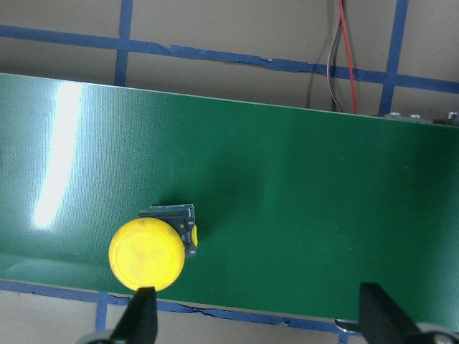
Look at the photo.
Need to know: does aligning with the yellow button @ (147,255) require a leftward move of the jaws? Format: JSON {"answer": true}
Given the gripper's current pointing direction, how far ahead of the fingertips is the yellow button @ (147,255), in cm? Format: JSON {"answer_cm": 3}
